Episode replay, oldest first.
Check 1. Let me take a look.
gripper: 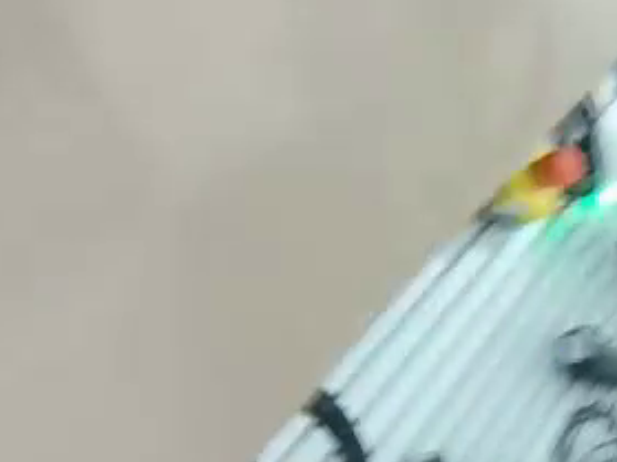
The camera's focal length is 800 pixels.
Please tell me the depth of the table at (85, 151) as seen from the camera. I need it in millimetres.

438 millimetres

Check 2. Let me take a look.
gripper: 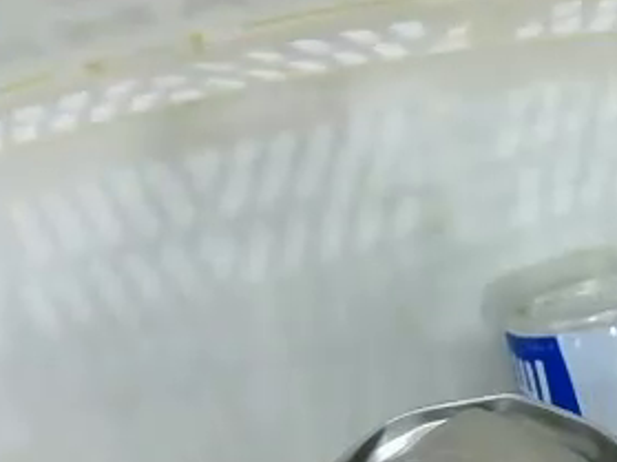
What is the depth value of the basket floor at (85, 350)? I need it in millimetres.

238 millimetres

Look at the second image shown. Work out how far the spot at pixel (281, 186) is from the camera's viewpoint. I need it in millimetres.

236 millimetres

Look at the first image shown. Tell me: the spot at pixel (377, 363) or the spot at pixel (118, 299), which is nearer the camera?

The spot at pixel (118, 299)

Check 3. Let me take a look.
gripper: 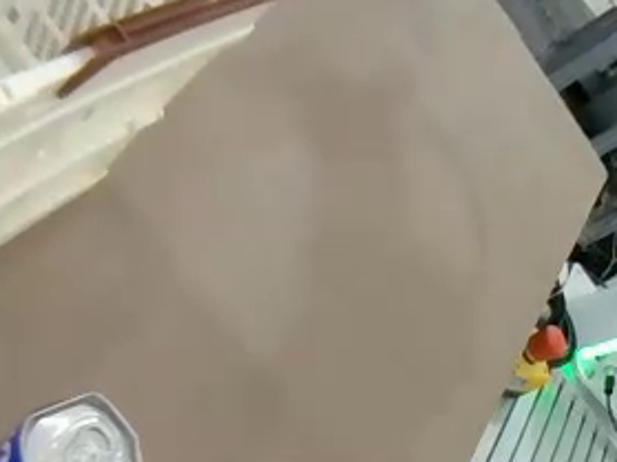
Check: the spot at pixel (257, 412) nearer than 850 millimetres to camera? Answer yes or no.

Yes

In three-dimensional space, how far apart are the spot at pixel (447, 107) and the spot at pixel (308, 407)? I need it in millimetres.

490 millimetres

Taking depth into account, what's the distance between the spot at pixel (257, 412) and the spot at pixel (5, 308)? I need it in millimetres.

185 millimetres

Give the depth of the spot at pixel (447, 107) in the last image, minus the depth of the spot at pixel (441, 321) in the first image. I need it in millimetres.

166 millimetres

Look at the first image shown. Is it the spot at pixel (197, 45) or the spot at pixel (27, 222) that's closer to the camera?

The spot at pixel (27, 222)

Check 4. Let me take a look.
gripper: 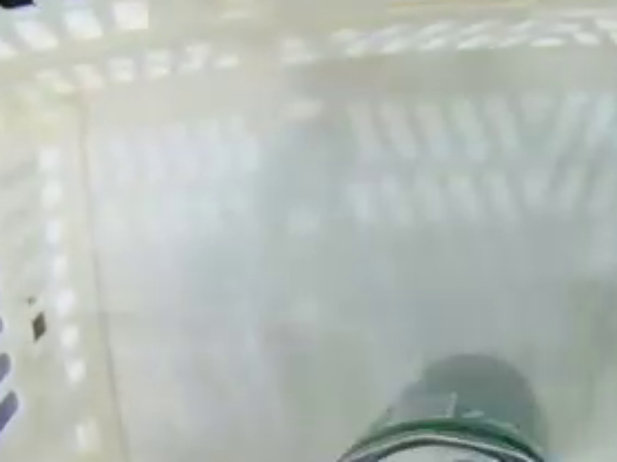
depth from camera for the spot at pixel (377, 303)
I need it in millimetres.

265 millimetres

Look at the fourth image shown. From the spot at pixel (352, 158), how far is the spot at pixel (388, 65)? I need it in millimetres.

32 millimetres

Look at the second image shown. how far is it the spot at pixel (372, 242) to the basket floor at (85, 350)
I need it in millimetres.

93 millimetres

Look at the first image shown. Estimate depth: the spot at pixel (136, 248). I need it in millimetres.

446 millimetres

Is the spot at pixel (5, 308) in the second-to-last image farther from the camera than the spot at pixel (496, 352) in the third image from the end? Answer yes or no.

Yes

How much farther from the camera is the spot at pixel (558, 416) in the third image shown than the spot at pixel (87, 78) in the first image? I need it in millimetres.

552 millimetres

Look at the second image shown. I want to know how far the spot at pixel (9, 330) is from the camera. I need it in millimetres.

237 millimetres

